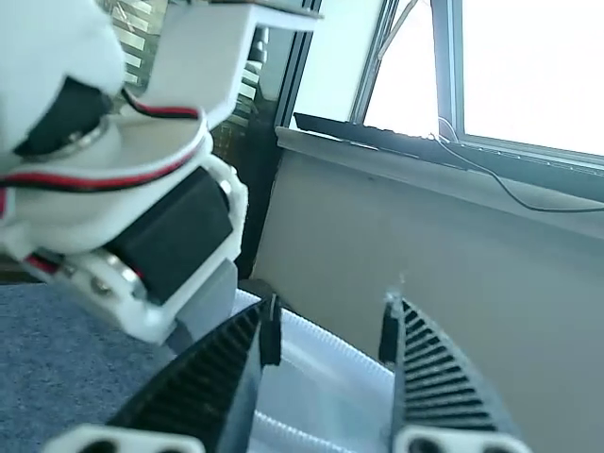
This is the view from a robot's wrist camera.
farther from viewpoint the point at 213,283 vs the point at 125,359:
the point at 125,359
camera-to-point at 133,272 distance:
3.8 in
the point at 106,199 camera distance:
3.6 in
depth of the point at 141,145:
4.1 in
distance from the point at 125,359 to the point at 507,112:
34.4 in
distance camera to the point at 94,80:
3.5 in
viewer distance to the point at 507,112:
36.5 in
